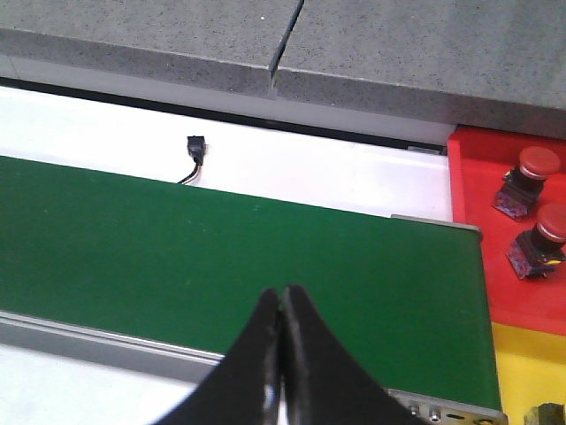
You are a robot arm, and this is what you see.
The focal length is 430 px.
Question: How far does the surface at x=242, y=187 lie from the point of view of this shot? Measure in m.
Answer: That's 0.496 metres.

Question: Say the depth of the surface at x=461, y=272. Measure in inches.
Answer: 13.8 inches, roughly.

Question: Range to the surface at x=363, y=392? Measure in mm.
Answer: The surface at x=363, y=392 sits about 68 millimetres away.

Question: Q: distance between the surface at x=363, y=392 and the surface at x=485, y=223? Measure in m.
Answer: Roughly 0.450 metres in a straight line.

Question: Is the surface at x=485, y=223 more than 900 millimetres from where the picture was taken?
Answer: No.

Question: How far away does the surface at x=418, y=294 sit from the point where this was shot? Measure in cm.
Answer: That's 33.7 centimetres.

